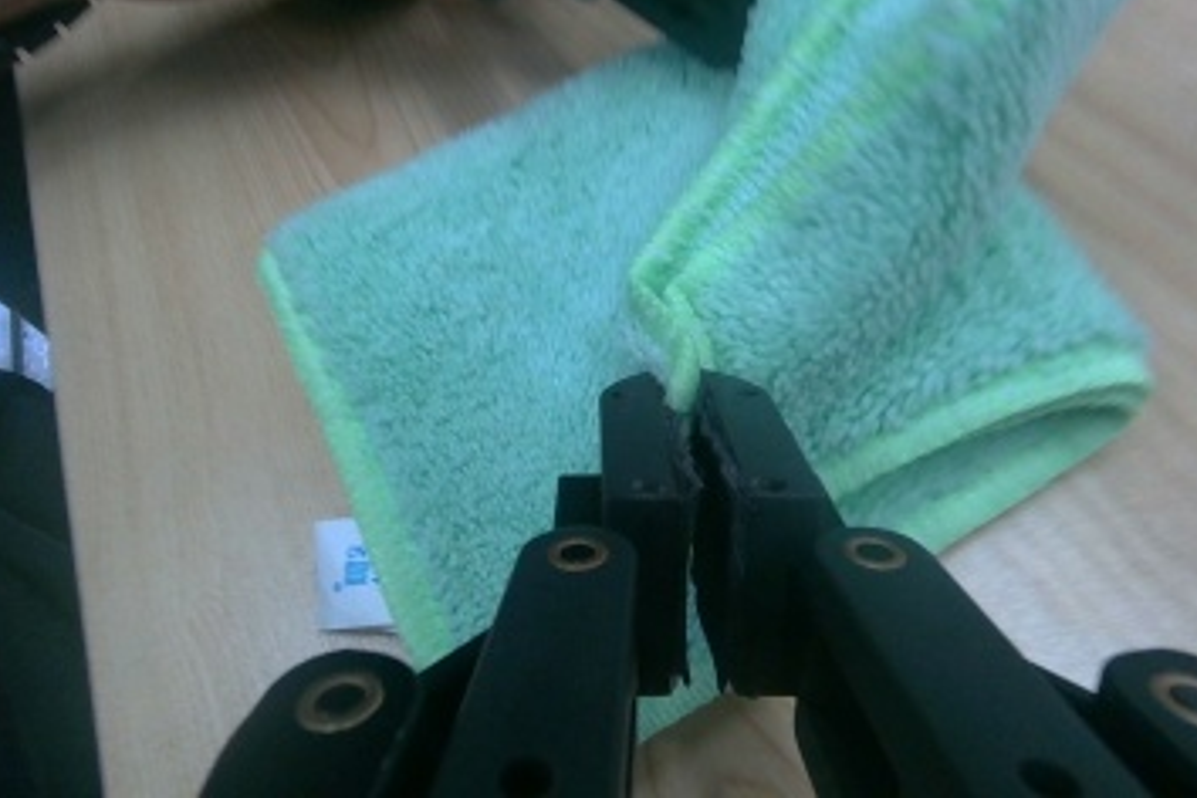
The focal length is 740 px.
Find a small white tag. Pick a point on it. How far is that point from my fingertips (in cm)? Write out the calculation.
Where the fingertips would meet: at (672, 434), depth ≈ 11.2 cm
Small white tag: at (349, 586), depth ≈ 13.9 cm
Forward = object depth − fingertip depth = 13.9 − 11.2 = 2.7 cm
Right of the fingertips ≈ -5.9 cm
Down from the fingertips ≈ 3.1 cm
Straight-line distance = √(forward² + right² + down²) = √(2.7² + (-5.9)² + 3.1²) = 7.2 cm
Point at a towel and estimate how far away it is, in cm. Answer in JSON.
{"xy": [911, 295], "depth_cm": 9.4}
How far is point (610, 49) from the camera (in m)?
0.190
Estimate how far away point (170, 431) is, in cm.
16.7
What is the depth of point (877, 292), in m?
0.093
